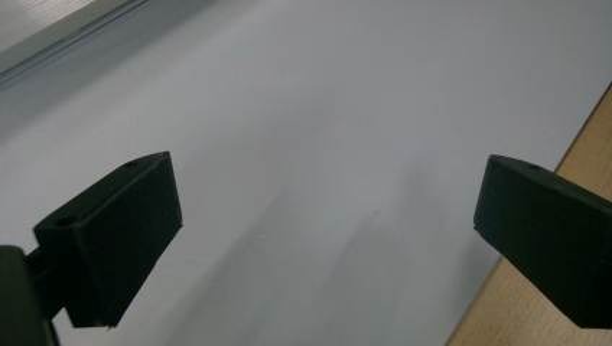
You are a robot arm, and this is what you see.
As far as I can tell, the surface at x=472, y=157 is 139mm from the camera.
Measured from the camera, the surface at x=529, y=88 sits behind the surface at x=298, y=310 by 45mm.
Of the surface at x=169, y=273 and the surface at x=234, y=143, the one with the larger depth is the surface at x=234, y=143.
Taking the surface at x=246, y=139 as the reference, the surface at x=113, y=58 is farther away by 33mm.
A string stretched from the surface at x=298, y=310 to the surface at x=246, y=139 would measure 80mm.
The distance from the surface at x=472, y=157 to the surface at x=169, y=273 is 137mm.
